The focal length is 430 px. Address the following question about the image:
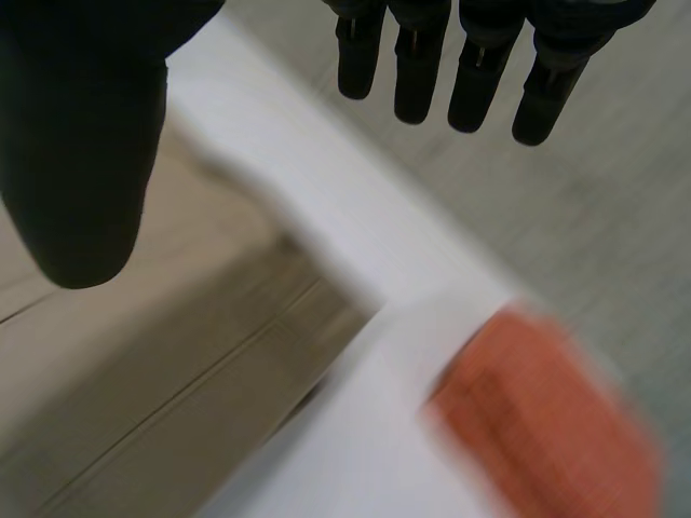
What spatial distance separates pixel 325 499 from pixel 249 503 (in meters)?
0.043

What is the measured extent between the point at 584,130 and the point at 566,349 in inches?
12.48

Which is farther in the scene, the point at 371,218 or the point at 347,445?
the point at 371,218

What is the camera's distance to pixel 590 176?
0.563 meters

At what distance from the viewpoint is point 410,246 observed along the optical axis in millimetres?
485

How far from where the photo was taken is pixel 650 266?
1.850ft

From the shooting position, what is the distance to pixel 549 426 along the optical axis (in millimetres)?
292

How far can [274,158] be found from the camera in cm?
44.3

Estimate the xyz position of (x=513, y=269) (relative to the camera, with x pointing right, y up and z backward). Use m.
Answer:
(0.259, -0.021, -0.642)

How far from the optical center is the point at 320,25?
0.663m

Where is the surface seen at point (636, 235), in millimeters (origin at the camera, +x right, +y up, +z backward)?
(392, 26, -560)

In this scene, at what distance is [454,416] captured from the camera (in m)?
0.313

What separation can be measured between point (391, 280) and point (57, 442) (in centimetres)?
29.2

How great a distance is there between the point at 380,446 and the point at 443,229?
36.6cm

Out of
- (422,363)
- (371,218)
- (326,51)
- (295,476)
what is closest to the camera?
(295,476)

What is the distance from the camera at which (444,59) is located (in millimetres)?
596

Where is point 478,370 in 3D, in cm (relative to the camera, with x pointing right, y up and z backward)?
(9.7, -8.2, -30.2)

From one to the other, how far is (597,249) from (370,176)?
33.3 cm

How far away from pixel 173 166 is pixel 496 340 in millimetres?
284

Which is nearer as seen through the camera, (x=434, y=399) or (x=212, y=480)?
(x=212, y=480)

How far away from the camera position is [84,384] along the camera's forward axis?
196 mm

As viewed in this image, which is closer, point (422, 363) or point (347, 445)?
point (347, 445)

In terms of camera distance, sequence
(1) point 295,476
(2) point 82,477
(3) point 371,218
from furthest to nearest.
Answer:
(3) point 371,218 → (1) point 295,476 → (2) point 82,477
